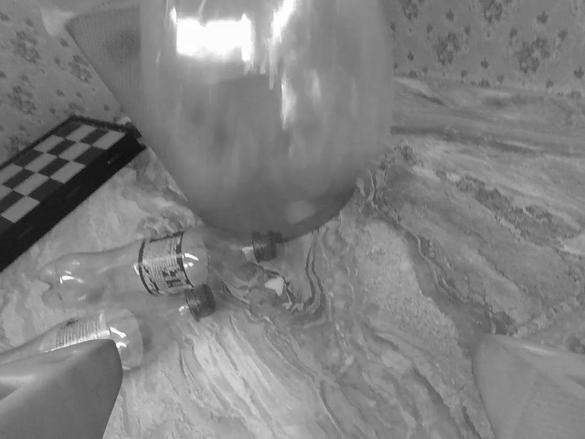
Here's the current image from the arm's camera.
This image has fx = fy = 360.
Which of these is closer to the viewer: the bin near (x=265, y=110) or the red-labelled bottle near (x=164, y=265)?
the bin
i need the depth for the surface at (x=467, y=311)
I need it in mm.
about 299 millimetres
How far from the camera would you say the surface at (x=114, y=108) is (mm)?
about 736 millimetres
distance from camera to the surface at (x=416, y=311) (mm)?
about 308 millimetres
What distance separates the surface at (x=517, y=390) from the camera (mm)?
about 77 millimetres
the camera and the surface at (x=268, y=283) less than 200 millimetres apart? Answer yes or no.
no
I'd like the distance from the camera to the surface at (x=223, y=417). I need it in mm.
about 283 millimetres
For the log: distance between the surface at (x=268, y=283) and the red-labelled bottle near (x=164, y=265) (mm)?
about 101 millimetres
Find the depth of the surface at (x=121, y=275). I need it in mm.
about 350 millimetres
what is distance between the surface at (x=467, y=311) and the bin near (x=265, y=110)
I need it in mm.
about 232 millimetres
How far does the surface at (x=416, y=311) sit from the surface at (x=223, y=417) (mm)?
about 182 millimetres
